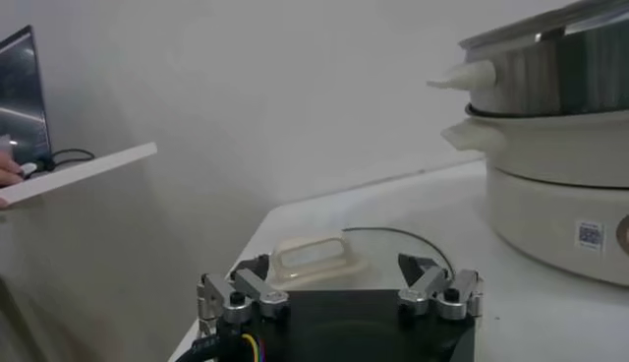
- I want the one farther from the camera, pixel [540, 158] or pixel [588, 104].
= pixel [540, 158]
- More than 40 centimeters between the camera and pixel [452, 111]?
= Yes.
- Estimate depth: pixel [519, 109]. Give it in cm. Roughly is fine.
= 27
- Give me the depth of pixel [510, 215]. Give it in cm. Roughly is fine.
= 32
